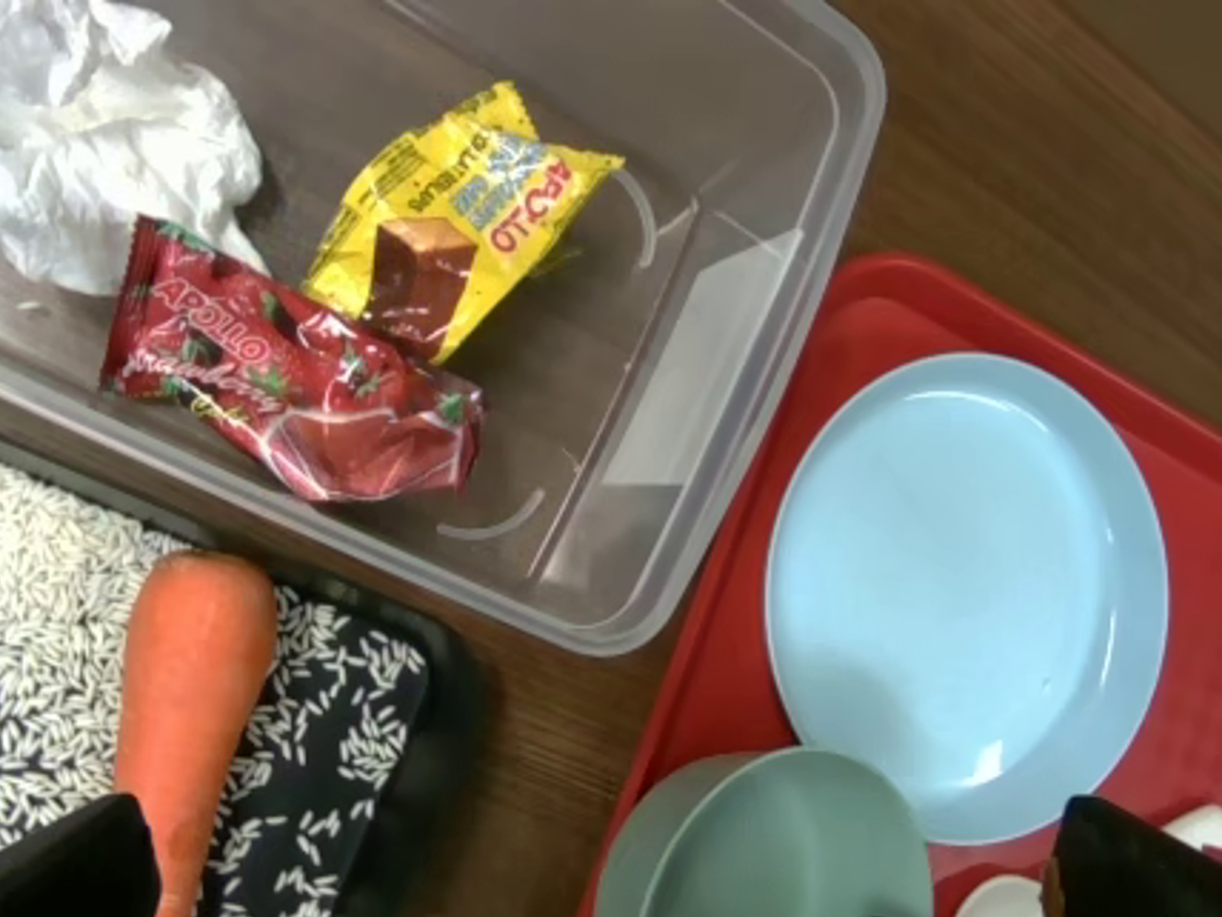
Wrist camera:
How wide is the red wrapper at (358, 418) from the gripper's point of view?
4.7 cm

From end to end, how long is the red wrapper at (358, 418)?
10.5 cm

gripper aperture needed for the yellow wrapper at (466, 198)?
5.4 cm

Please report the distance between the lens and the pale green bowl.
31.9 cm

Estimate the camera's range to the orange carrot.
24.6 cm

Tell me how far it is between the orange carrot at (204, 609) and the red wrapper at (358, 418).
6.6 cm

